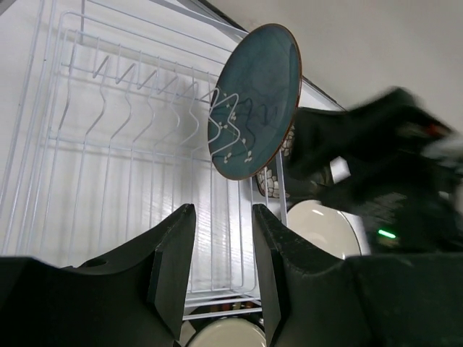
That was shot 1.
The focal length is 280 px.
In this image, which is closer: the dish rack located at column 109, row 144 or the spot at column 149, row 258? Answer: I'd say the spot at column 149, row 258.
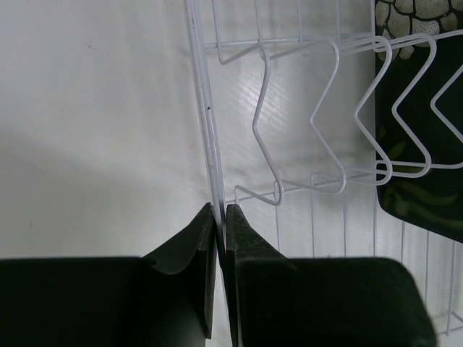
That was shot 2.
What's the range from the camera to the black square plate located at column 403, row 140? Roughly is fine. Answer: The camera is 8in from the black square plate located at column 403, row 140.
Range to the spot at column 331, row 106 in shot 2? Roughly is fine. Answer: Around 9in.
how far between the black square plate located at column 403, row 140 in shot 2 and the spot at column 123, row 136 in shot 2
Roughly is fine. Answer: ~8in
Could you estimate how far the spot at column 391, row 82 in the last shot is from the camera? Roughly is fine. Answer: Depth: 8in.
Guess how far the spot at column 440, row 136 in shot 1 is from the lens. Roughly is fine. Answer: About 7in.
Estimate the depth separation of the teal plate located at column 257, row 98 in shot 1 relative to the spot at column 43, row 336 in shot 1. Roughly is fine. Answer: The teal plate located at column 257, row 98 in shot 1 sits 13in further back.
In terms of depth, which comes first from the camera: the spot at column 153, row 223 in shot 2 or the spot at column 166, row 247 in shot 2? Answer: The spot at column 166, row 247 in shot 2.
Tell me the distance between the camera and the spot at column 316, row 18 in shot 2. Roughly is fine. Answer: The depth is 8in.
